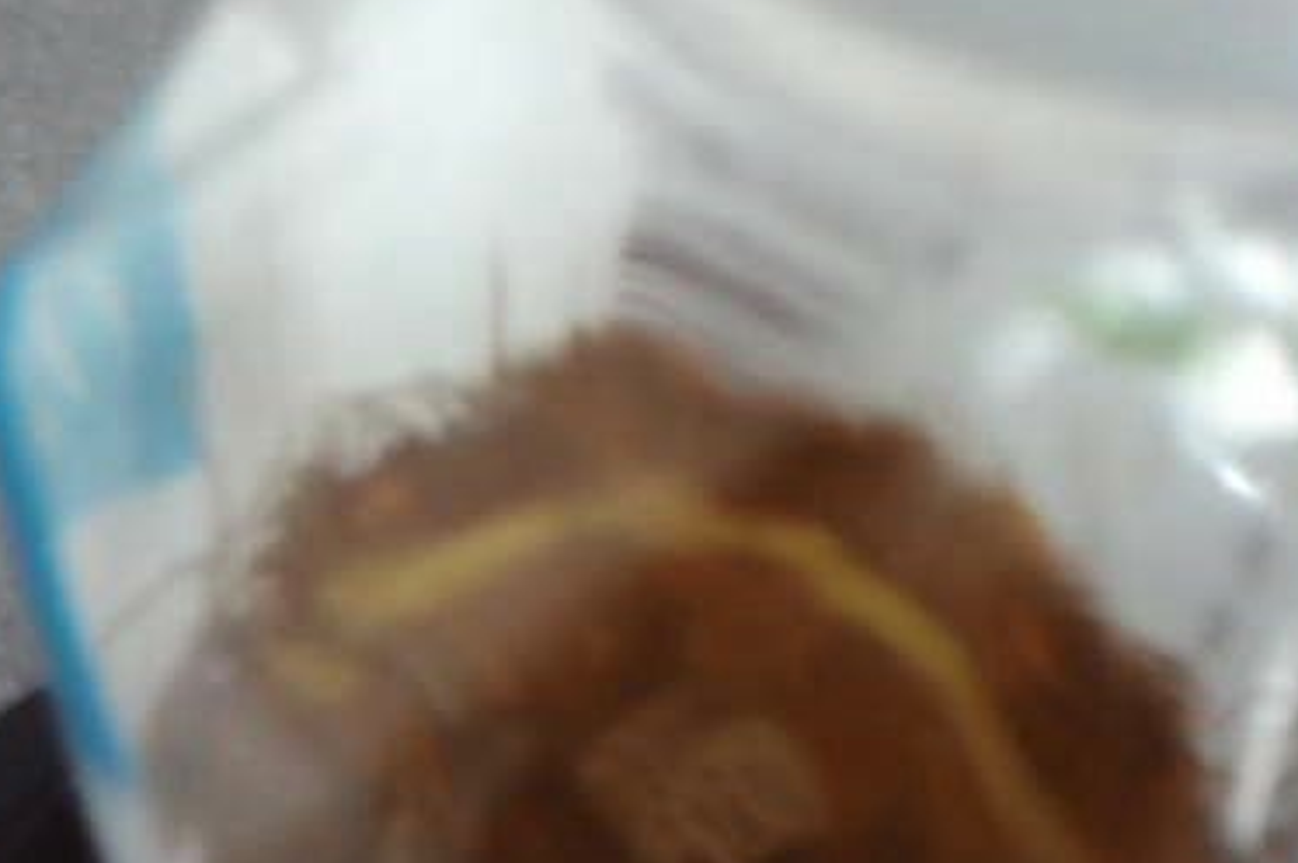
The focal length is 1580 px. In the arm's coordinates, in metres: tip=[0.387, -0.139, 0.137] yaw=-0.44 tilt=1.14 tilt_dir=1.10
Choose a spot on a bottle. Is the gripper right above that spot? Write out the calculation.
Bottle: at (795, 429)
Where the gripper would land: (633, 818)
Gap right in the image ≈ 0.037 m
Gap up in the image ≈ 0.123 m
Image right, in the arm's axes = (cos(yaw), sin(yaw)) = (cos(-0.44), sin(-0.44)) = (0.905, -0.426)
Image up, in the arm's axes = (-sin(yaw), cos(yaw)) = (0.426, 0.905)
Move = gap right * image right + gap up * image up = 0.037 * (0.905, -0.426) + 0.123 * (0.426, 0.905) = (0.086, 0.096) m
New position = tip + move = (0.387, -0.139) + (0.086, 0.096) = (0.473, -0.043) m
Length of the move = sqrt(0.086^2 + 0.096^2) = 0.129 m
Lined up (within 0.02 m)? 0.129 >= 0.02, so no
